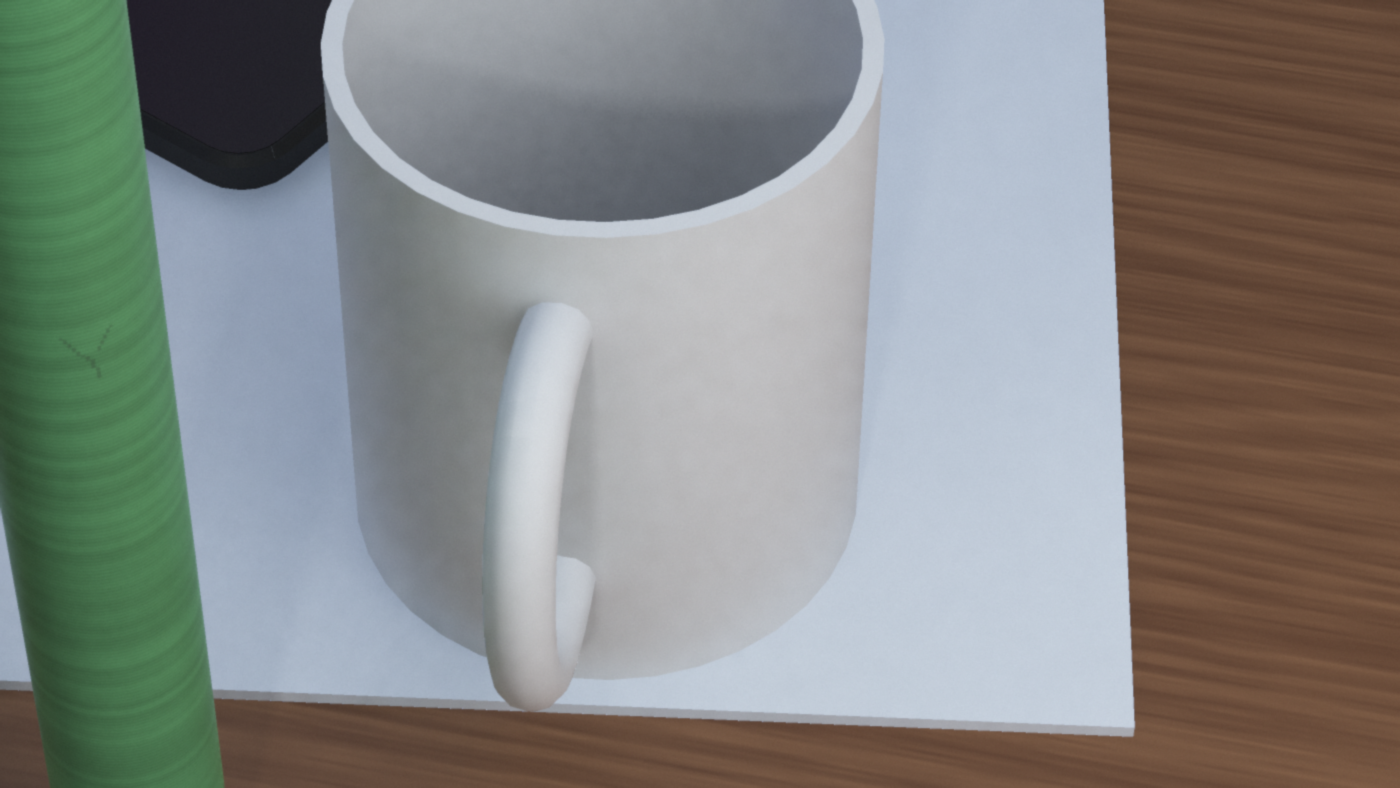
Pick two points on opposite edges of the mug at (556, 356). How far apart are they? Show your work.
Actual span ≈ 7.7 cm
Edge pixels: (345, 356), (865, 356)
Span in pixels = 865 - 345 = 520 px
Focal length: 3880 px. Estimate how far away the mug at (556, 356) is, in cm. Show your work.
Depth = focal length * actual span / span in pixels = 3880 * 7.7 / 520 = 57.5 cm
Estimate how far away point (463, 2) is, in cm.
58.2
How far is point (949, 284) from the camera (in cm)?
64.8
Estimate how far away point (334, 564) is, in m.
0.60
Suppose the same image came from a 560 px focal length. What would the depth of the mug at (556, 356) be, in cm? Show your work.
Depth = focal length * actual span / span in pixels = 560 * 7.7 / 520 = 8.3 cm
